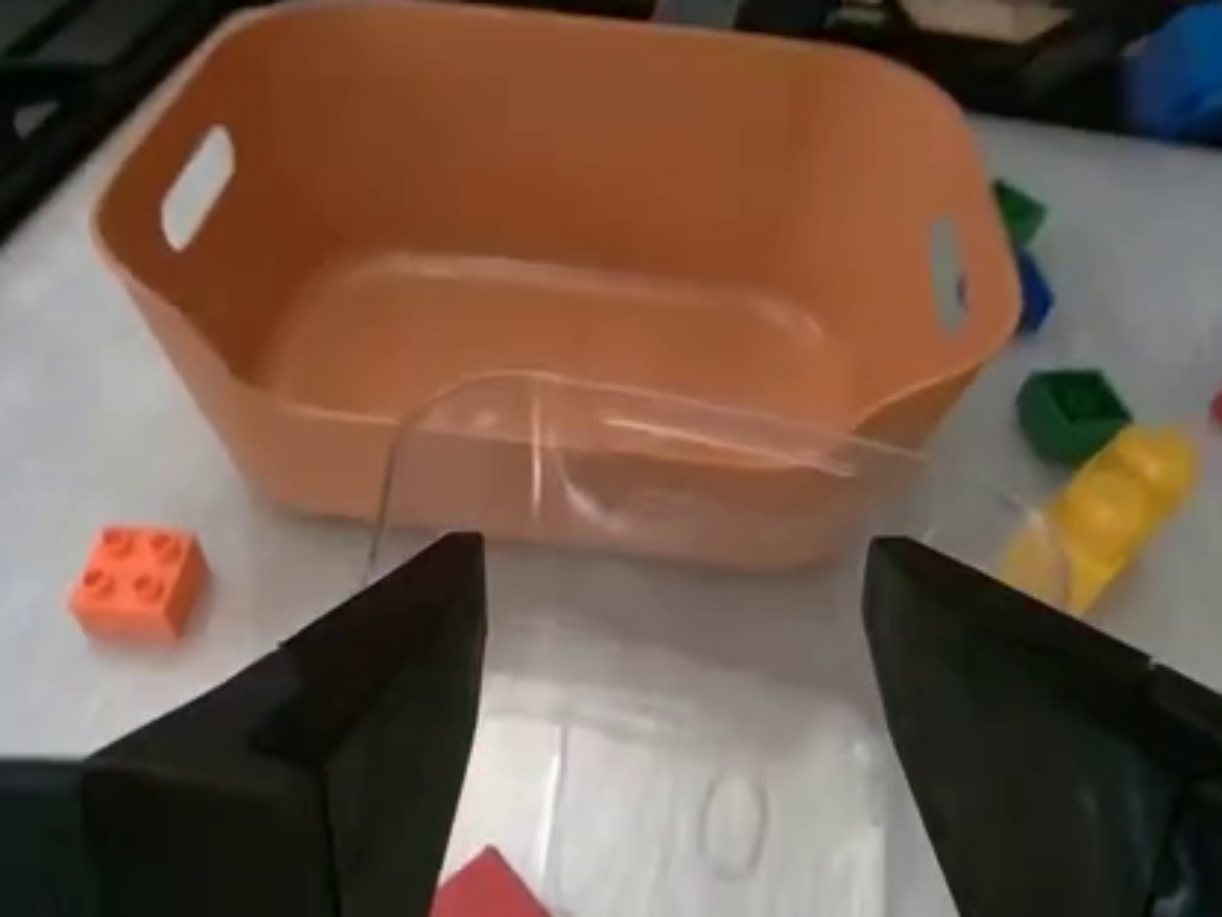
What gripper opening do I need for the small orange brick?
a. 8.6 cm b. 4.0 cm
b. 4.0 cm

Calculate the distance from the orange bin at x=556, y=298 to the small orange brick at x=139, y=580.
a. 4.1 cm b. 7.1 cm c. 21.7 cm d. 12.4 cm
c. 21.7 cm

